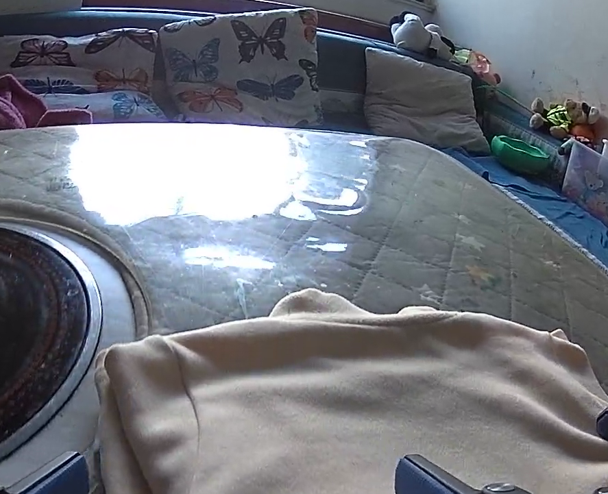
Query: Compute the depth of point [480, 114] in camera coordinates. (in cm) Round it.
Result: 247 centimeters
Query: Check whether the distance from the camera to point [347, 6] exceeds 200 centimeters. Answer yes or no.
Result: yes
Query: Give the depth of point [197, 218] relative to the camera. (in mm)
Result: 377 millimeters
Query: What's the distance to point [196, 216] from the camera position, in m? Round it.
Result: 0.38 meters
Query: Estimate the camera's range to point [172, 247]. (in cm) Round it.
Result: 33 centimeters
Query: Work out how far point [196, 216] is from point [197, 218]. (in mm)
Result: 4 millimeters
